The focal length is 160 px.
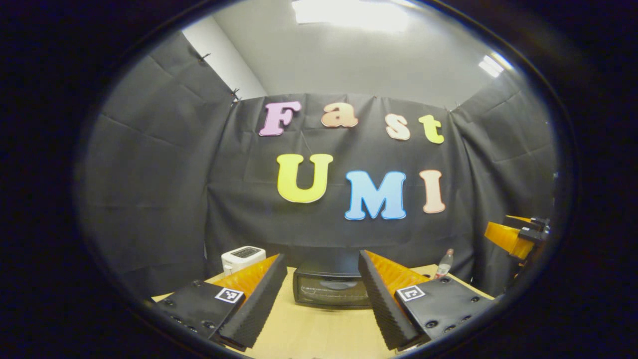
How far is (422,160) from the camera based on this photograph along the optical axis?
924 mm

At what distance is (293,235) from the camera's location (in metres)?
0.894

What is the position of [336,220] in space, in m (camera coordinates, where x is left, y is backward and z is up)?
(-0.101, -0.895, -0.246)

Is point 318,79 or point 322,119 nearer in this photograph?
point 322,119

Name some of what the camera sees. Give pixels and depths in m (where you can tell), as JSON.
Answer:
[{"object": "white toaster", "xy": [242, 258], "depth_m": 0.565}, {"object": "water bottle", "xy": [444, 264]}, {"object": "table", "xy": [319, 334]}, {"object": "electric oven", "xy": [331, 290], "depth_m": 0.430}]

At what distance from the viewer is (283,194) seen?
94.9cm

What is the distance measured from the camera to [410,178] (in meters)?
0.908

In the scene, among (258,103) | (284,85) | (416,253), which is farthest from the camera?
(284,85)

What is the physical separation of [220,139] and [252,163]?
407mm

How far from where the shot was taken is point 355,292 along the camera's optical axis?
41.4 centimetres

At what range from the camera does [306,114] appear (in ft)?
3.621

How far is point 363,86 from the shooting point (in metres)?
2.075

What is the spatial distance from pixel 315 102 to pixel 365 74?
156.6cm

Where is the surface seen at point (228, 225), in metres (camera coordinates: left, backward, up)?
(0.623, -0.933, -0.331)

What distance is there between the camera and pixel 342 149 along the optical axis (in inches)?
39.04

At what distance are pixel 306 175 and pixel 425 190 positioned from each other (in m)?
0.787

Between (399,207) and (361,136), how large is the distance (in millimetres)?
578

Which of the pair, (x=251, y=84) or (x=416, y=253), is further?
(x=251, y=84)
